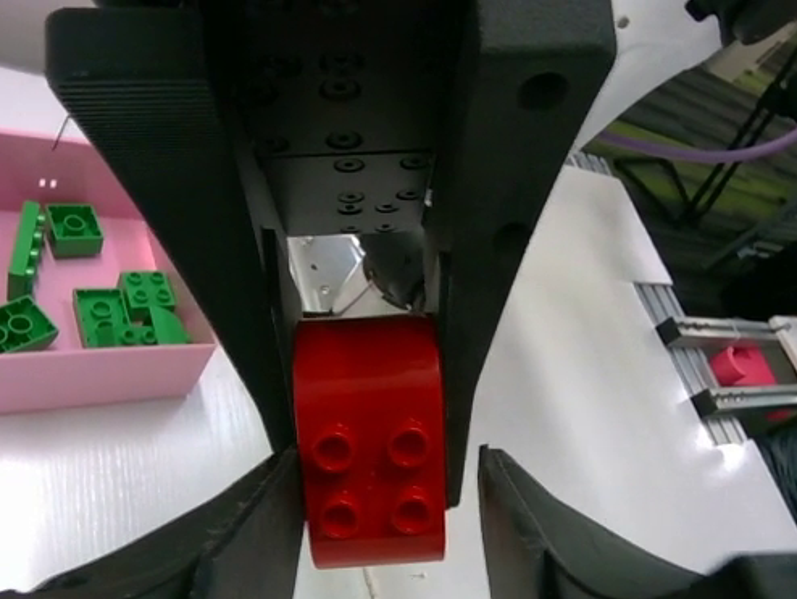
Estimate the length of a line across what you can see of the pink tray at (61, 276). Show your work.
Actual size ≈ 18.0 cm
Opposite edges: (47, 137), (74, 405)
Size in pixels = sqrt((74 - 47)^2 + (405 - 137)^2) = 269 px
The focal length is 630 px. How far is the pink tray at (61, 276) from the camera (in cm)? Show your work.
Distance from the camera = focal length * actual size / size in pixels = 630 * 18.0 / 269 = 42.2 cm
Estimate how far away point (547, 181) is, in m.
0.11
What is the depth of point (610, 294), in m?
0.82
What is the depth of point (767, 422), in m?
0.91
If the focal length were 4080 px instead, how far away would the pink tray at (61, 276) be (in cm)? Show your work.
Distance from the camera = focal length * actual size / size in pixels = 4080 * 18.0 / 269 = 273.0 cm
